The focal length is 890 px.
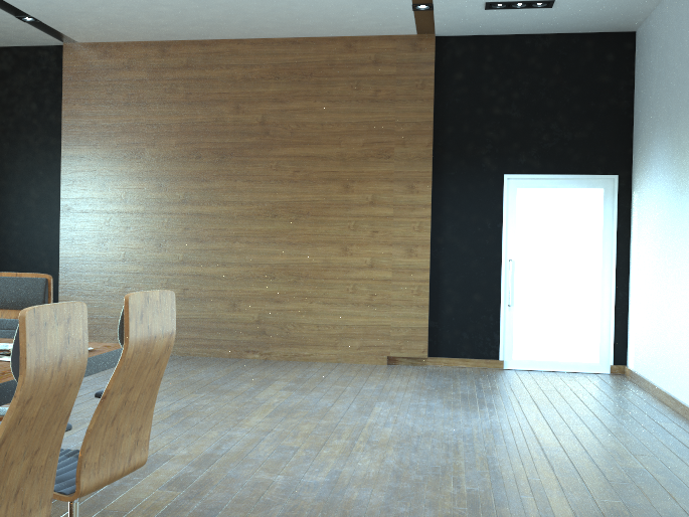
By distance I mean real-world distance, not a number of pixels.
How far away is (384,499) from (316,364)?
5.35m

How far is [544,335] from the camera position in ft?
32.9

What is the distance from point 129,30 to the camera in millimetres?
9919

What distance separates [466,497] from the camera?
4.75m

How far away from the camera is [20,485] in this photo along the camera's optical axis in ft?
8.20

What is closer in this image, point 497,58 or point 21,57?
point 497,58

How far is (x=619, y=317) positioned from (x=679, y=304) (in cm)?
218

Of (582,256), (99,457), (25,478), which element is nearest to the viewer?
(25,478)

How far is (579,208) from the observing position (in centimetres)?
999

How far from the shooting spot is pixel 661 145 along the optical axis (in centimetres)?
857

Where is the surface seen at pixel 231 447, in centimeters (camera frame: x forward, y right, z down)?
(572, -73, 122)

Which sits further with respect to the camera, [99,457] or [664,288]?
[664,288]

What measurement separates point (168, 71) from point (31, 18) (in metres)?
1.68

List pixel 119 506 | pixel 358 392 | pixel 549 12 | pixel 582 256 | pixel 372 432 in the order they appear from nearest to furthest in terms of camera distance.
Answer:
1. pixel 119 506
2. pixel 372 432
3. pixel 358 392
4. pixel 549 12
5. pixel 582 256

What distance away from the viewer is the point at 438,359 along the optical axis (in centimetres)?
1012

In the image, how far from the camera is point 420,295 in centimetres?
1006

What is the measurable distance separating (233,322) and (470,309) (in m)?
2.70

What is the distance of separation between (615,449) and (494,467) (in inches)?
43.6

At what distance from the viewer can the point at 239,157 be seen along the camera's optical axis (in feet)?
33.8

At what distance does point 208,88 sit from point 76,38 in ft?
5.50

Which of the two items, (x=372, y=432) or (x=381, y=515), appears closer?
(x=381, y=515)

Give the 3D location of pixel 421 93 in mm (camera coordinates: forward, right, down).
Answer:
(10054, 859, -1848)

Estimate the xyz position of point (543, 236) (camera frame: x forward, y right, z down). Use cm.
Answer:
(1003, 219, -24)
